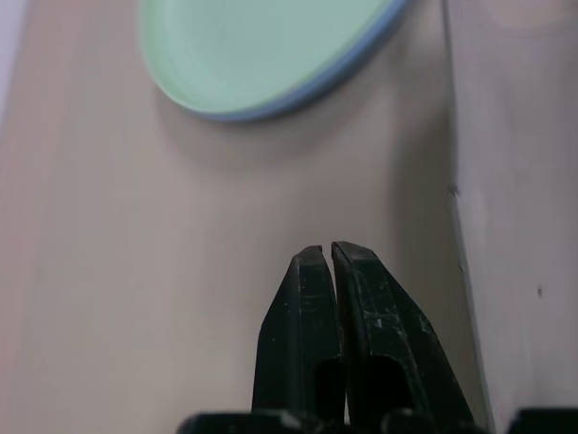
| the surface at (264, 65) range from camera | 7.3in |
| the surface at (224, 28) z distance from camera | 8.2in |
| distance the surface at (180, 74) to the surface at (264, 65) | 2.5in |
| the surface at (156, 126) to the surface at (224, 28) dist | 3.3in |
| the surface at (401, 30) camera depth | 6.1in |
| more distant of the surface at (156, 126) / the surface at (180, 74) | The surface at (156, 126) |
